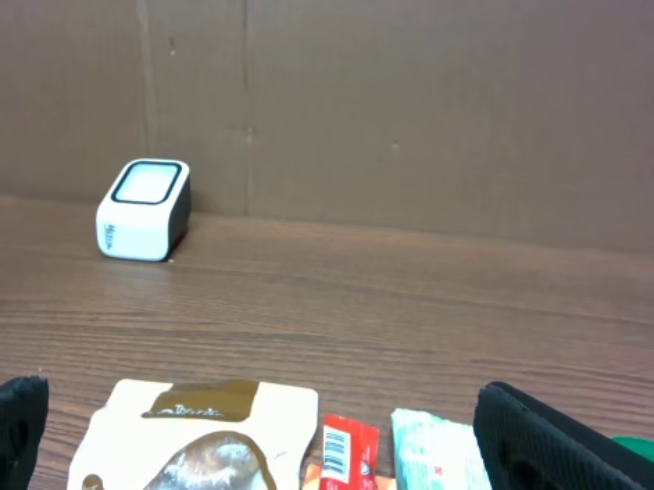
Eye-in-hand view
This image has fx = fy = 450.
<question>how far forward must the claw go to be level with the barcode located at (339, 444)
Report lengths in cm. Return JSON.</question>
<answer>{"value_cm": 11}</answer>
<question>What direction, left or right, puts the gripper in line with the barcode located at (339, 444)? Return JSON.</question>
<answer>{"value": "right"}</answer>
